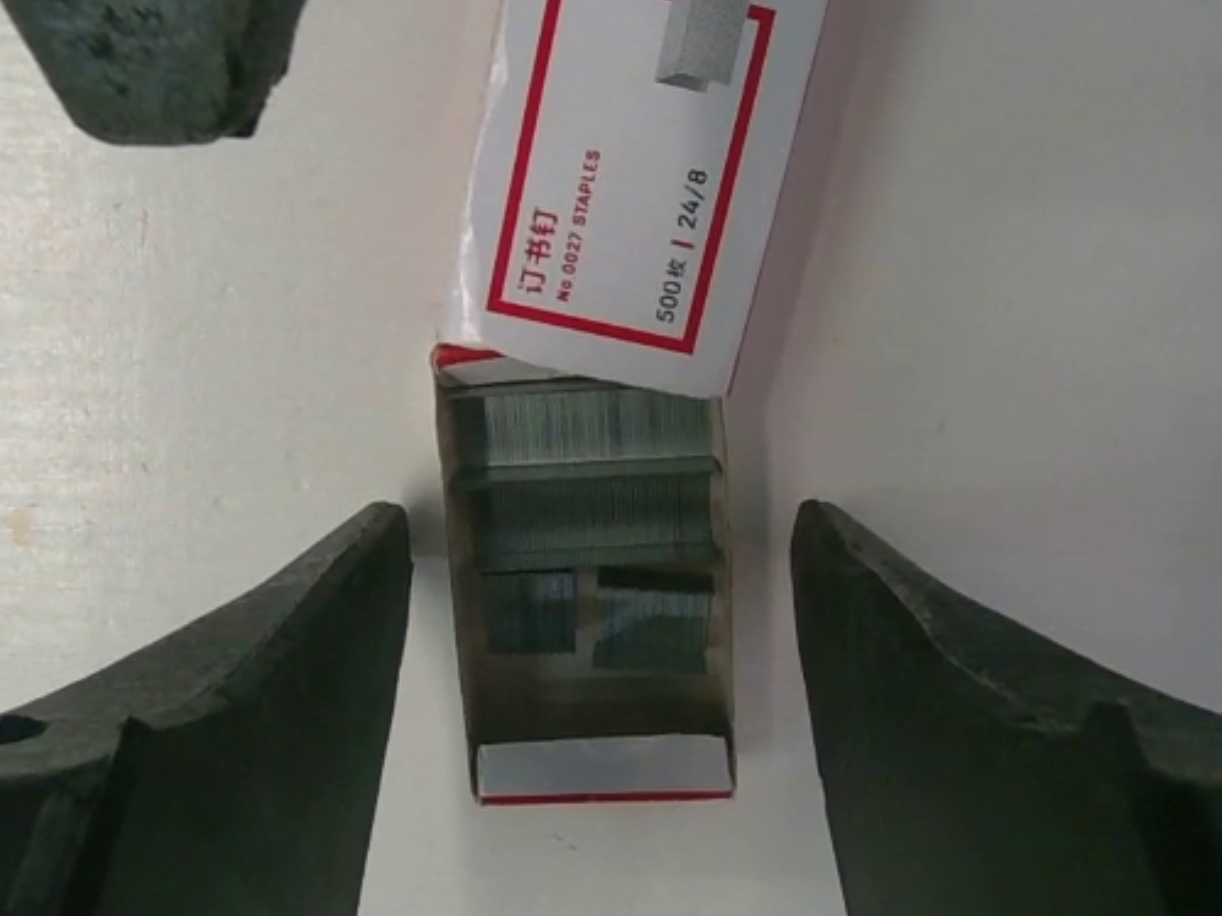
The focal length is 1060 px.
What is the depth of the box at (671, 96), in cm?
12.9
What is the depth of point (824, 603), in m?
0.126
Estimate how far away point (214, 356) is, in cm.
14.7
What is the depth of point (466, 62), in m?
0.138
